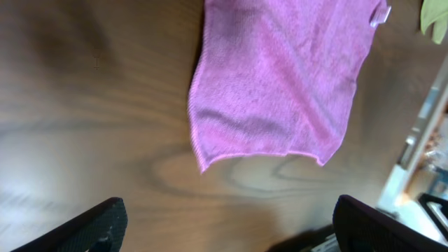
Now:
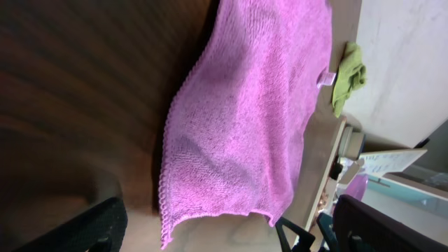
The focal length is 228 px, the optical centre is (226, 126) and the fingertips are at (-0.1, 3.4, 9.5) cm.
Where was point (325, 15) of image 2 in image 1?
out of view
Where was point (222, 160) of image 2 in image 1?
[244, 118]
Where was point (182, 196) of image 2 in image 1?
[216, 143]
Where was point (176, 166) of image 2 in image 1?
[201, 126]
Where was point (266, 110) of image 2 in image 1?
[282, 74]
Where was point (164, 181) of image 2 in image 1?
[194, 135]
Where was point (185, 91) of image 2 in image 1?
[195, 83]
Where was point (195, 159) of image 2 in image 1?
[214, 121]
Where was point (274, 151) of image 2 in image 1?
[303, 104]
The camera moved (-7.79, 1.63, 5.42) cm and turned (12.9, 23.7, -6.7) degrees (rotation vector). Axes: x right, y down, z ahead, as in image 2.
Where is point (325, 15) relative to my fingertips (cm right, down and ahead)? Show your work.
Match in image 1: out of view, so can't triangulate
Estimated depth ≈ 24.5 cm
Right of the camera ≈ 10.8 cm
Down from the camera ≈ -12.1 cm
Offset = (right, down, depth) − fingertips = (10.8, -12.1, 24.5) − (-0.1, 3.4, 9.5) = (10.9, -15.5, 15.0) cm
Would the fingertips close on that exact spot? no
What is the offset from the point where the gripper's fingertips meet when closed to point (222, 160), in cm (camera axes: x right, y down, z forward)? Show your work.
Match in image 1: (244, 118)
Lens distortion: small
With the camera's turn undone = (244, 118) rotated by (-12.9, -23.7, 6.7) degrees = (144, 168)
Disparity in x = 144 − 222 = -78 px
Pixels from centre = 144 − 226 = -82 px
Depth = (focal length × move right − pixels from centre × move ahead) ÷ disparity = (228 × (-7.79) − (-82) × 5.42) ÷ (-78) = (-1776.12 − (-444.44)) ÷ (-78) = -1331.68 ÷ (-78) = 17.1 cm
Right of the camera = (x − centre x) × depth ÷ focal length = (222 − 226) × 17.1 ÷ 228 = -0.3 cm
Down from the camera = (y − centre y) × depth ÷ focal length = (160 − 126) × 17.1 ÷ 228 = 2.6 cm
Offset = (right, down, depth) − fingertips = (-0.3, 2.6, 17.1) − (-0.1, 3.4, 9.5) = (-0.2, -0.8, 7.6) cm
Would the fingertips close on that exact spot? no
